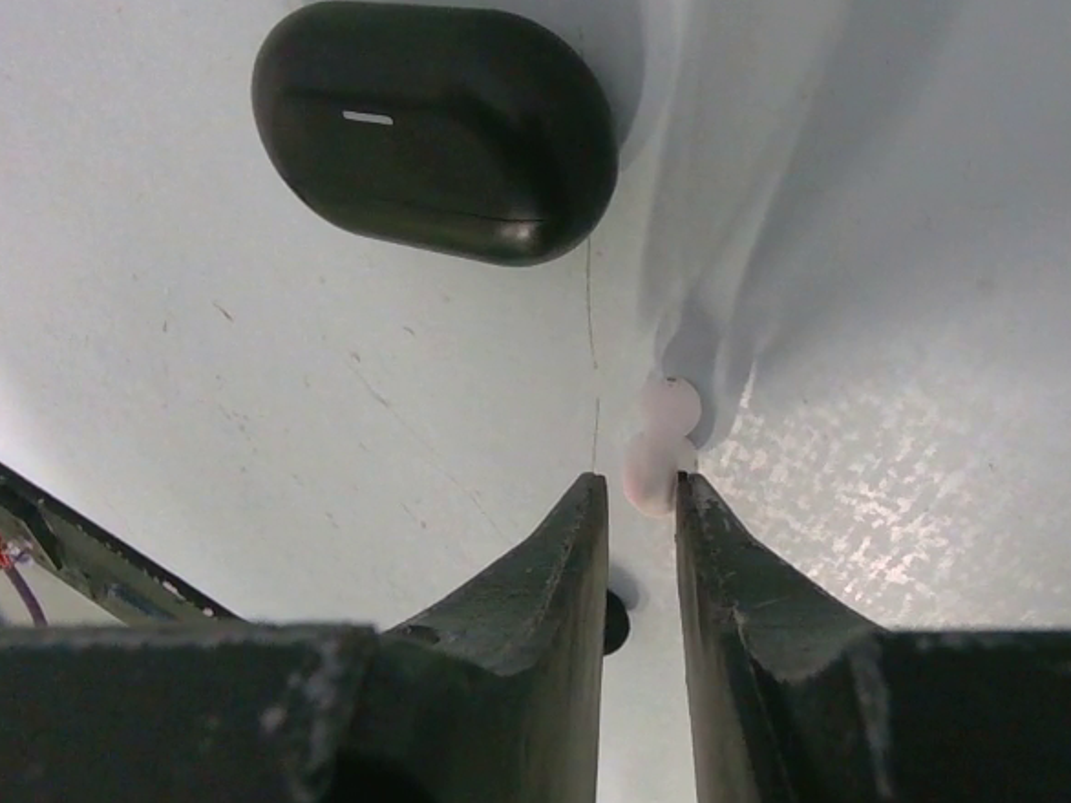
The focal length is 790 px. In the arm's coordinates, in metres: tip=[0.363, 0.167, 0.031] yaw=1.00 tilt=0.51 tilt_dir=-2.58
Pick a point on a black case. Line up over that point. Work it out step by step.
Black case: at (430, 108)
Where the gripper would land: (675, 439)
Gap right in the image ~ -0.030 m
Gap up in the image ~ 0.069 m
Image right, in the arm's axes = (cos(yaw), sin(yaw)) = (cos(1.00), sin(1.00)) = (0.540, 0.841)
Image up, in the arm's axes = (-sin(yaw), cos(yaw)) = (-0.841, 0.540)
Move = gap right * image right + gap up * image up = -0.030 * (0.540, 0.841) + 0.069 * (-0.841, 0.540) = (-0.074, 0.012) m
Target = tip + move = (0.363, 0.167) + (-0.074, 0.012) = (0.289, 0.179) m
Distance to move = sqrt((-0.074)**2 + 0.012**2) = 0.075 m
Lined up already (within 0.02 m)? 0.075 >= 0.02, so no
